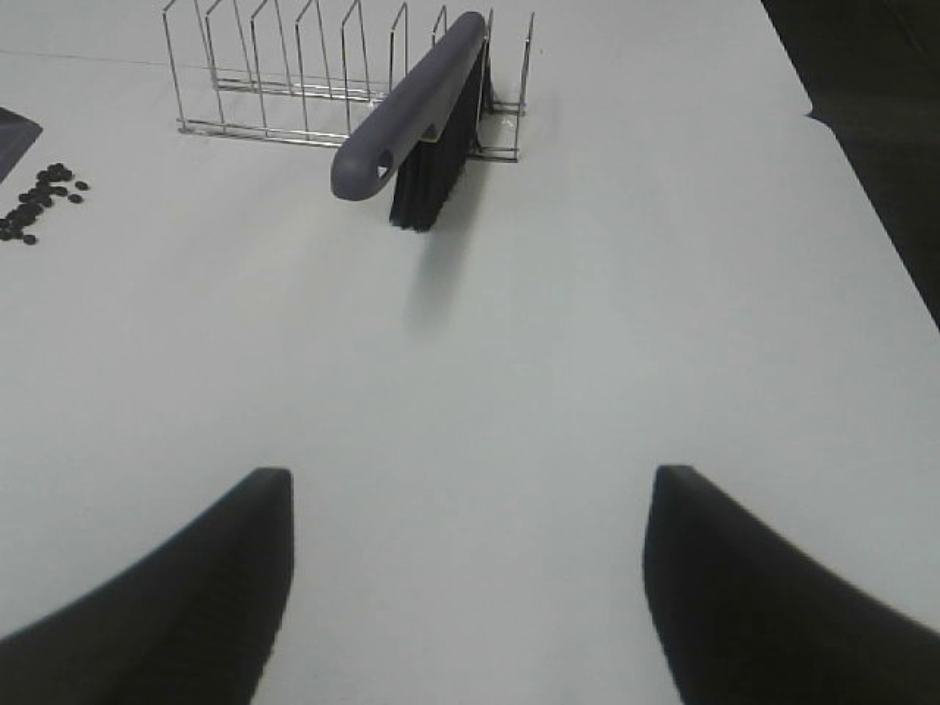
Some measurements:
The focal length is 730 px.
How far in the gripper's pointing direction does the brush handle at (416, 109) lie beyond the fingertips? 14.9 in
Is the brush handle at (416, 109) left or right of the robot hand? left
